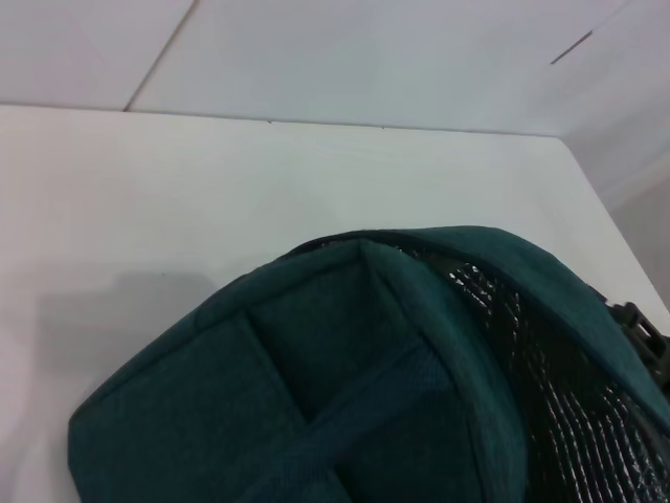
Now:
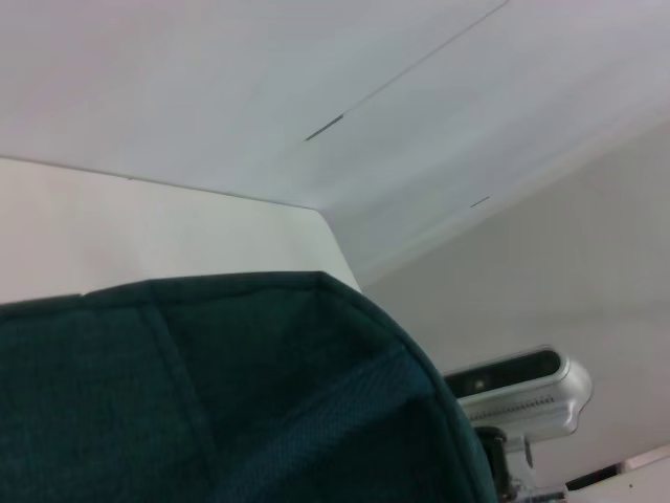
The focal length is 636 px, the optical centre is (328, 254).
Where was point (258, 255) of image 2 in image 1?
[502, 188]
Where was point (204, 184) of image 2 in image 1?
[447, 124]
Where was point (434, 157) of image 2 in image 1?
out of view
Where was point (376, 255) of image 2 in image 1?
[621, 178]
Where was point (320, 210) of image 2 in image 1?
[561, 136]
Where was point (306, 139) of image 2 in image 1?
[550, 64]
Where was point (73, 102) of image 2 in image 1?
[340, 63]
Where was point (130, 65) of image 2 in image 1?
[388, 20]
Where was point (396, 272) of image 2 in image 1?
[643, 196]
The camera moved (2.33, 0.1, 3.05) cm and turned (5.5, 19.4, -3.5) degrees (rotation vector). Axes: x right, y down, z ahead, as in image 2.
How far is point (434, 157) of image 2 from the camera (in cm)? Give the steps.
In image 1: out of view, so can't triangulate
Estimated depth: about 86.4 cm
